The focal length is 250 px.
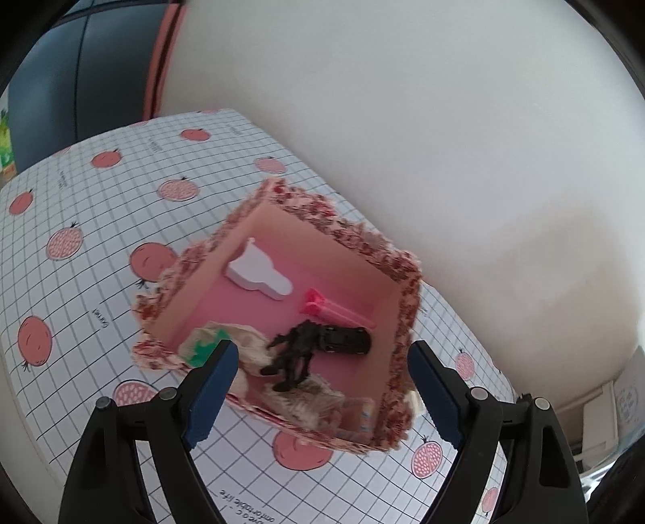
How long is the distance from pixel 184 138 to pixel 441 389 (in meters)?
0.614

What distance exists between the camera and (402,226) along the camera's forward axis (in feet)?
1.708

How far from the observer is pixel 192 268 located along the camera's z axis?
20.6cm

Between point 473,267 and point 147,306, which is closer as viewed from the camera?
point 147,306

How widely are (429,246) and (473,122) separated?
282mm

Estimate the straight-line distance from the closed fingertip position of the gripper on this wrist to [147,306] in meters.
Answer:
0.132

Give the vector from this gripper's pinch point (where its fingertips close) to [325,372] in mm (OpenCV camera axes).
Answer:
(6, 84, 160)

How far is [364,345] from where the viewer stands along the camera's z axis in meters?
0.318

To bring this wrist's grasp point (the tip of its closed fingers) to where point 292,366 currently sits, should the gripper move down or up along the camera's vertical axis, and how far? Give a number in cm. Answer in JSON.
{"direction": "down", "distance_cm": 6.0}

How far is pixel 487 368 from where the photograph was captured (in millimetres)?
448

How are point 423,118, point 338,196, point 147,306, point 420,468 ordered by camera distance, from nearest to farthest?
point 147,306 → point 420,468 → point 423,118 → point 338,196

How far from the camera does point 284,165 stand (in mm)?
519

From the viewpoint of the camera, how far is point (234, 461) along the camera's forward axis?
0.639ft

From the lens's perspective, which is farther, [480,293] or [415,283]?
[480,293]

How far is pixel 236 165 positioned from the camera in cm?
45.3

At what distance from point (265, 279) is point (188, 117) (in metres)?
0.546

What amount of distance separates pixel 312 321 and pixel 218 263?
0.142 metres

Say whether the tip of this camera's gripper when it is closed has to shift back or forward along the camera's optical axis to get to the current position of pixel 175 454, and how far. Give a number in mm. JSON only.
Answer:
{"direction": "back", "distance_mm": 86}

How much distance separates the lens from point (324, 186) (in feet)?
1.751

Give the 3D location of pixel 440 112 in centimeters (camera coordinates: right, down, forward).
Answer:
(22.7, -31.1, 35.4)

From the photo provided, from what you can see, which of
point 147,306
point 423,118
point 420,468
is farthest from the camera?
point 423,118

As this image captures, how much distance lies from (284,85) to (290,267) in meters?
0.531

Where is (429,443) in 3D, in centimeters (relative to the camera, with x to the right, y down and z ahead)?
(17.0, 26.1, 29.3)

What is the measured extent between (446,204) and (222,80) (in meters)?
0.838

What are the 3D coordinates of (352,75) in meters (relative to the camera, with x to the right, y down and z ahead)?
(0.071, -0.444, 0.414)

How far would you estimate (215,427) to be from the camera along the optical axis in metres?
0.209

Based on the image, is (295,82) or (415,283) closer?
(415,283)
